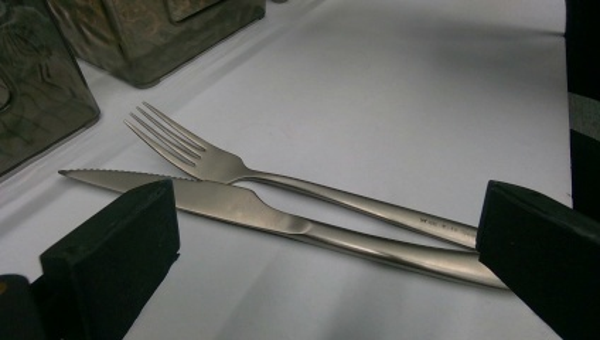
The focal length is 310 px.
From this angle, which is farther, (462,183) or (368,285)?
(462,183)

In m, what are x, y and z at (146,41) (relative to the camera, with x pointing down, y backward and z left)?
(-0.080, -0.191, 0.096)

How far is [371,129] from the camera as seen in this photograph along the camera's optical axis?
201 mm

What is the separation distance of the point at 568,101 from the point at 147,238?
0.308m

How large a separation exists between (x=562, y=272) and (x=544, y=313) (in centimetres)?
1.1

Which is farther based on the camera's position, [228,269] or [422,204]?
[422,204]

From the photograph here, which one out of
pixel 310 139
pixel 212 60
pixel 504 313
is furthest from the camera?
pixel 212 60

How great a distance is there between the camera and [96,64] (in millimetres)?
214

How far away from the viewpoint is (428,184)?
174mm

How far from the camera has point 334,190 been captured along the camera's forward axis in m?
0.163

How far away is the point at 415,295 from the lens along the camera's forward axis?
0.435 feet

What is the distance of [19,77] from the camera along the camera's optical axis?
0.142 metres

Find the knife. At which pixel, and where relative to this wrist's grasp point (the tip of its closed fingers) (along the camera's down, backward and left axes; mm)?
(283,224), offset (18, -32, 17)

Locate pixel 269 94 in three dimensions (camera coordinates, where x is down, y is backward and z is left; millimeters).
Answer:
(-53, -216, 22)

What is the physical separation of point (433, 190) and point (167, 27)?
19.4 centimetres

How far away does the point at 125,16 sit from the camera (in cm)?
17.3

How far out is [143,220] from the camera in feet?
0.228

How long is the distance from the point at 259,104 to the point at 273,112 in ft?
0.042
